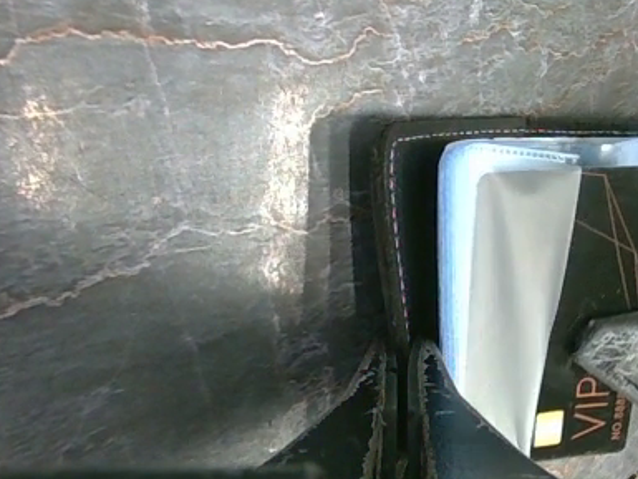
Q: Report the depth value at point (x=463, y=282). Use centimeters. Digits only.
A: 14.3
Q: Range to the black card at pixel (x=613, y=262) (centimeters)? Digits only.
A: 17.4
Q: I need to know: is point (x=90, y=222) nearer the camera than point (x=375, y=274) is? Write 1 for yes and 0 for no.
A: 1
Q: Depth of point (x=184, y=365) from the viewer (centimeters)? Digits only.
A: 11.9
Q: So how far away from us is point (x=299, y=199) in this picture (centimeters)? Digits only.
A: 12.8
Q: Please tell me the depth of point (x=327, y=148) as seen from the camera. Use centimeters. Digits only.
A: 12.9
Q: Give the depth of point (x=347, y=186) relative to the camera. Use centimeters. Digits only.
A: 13.4
